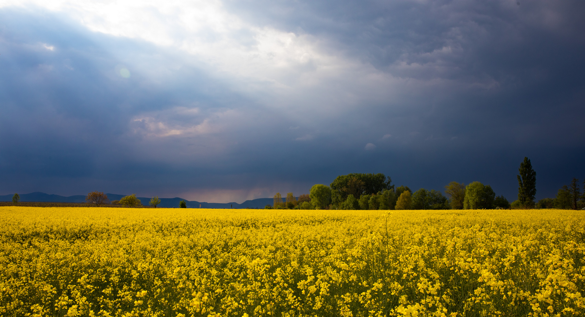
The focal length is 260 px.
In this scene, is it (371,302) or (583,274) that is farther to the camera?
(583,274)

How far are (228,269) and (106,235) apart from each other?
32.8 ft

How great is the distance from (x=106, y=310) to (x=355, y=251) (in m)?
6.37

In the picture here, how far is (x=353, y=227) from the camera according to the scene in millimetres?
14375

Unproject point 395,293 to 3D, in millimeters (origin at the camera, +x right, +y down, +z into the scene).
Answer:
(1886, 2476, 4742)

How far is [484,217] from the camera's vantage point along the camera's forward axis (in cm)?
1794

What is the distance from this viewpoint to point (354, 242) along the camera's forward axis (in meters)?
10.2

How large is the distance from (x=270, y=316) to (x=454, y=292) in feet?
14.6

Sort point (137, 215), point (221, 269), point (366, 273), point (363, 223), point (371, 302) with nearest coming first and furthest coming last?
point (371, 302)
point (366, 273)
point (221, 269)
point (363, 223)
point (137, 215)

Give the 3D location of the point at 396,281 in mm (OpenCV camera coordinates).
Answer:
(2184, 2588, 5430)

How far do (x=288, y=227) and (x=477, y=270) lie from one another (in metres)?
10.7

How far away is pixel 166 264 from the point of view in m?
8.23

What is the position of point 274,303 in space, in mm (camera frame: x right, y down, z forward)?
(-366, 2923, 5191)

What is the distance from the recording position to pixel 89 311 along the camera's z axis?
4637mm

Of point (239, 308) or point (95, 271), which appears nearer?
point (239, 308)

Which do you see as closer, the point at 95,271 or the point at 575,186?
the point at 95,271

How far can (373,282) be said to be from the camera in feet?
19.6

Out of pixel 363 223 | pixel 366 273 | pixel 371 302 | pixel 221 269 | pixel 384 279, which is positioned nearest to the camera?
pixel 371 302

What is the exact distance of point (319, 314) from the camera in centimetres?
493

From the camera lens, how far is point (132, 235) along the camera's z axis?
1345 cm

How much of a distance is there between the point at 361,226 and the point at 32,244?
1637 cm

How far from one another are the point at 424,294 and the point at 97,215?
85.9 feet

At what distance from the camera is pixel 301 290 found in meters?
6.36
